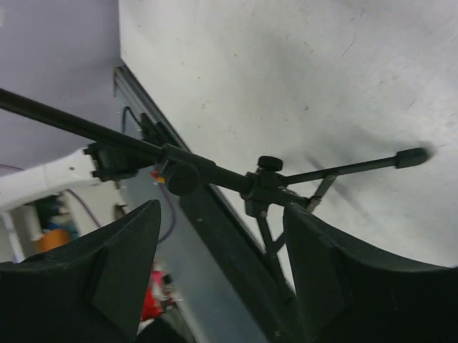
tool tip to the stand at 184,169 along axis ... 3.4cm
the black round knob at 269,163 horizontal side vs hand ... right
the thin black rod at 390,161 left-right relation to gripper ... right
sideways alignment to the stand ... 2.4cm left
